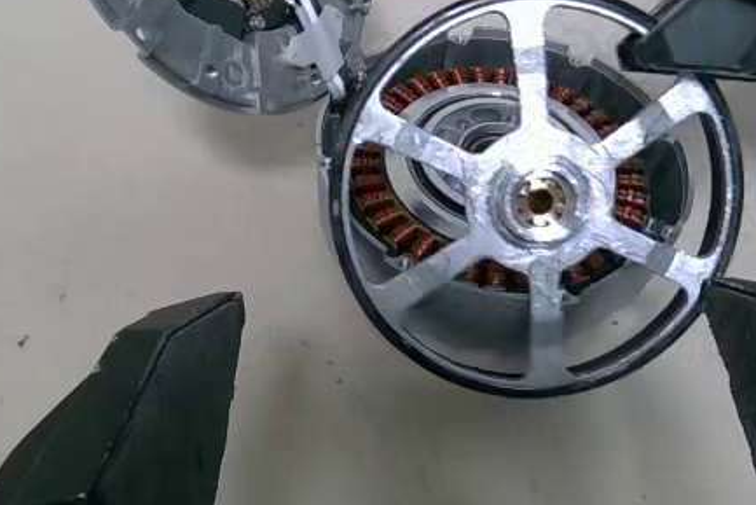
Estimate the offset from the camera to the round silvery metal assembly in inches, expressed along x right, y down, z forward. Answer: (0.8, -0.3, 5.0)
